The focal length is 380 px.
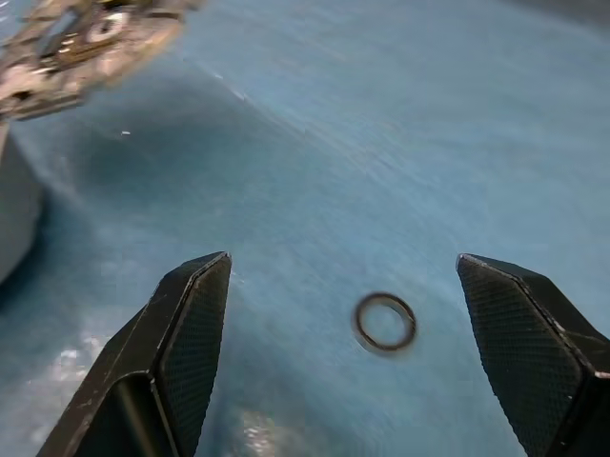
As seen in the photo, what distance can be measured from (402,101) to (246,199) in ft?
0.35

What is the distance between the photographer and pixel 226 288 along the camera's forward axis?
11.5cm

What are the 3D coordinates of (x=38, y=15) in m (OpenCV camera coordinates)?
(-0.107, -0.087, 0.149)

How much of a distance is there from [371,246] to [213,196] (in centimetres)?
6.5

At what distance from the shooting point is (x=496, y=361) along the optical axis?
0.08 m

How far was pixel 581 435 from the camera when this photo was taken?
60mm

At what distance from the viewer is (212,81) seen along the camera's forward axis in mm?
199

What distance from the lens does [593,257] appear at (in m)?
0.15

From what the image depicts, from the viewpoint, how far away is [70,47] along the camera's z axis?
13.2 centimetres

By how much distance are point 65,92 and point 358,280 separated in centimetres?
11.3

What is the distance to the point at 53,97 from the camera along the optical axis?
11.5 cm

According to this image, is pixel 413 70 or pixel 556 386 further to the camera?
pixel 413 70

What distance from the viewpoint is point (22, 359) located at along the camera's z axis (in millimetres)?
108

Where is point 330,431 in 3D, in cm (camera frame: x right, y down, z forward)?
(0.8, 5.6, 10.3)

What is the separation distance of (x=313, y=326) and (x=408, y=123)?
0.398 feet

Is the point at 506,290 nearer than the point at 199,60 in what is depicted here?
Yes

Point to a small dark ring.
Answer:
(385, 323)

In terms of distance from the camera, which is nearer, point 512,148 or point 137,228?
point 137,228
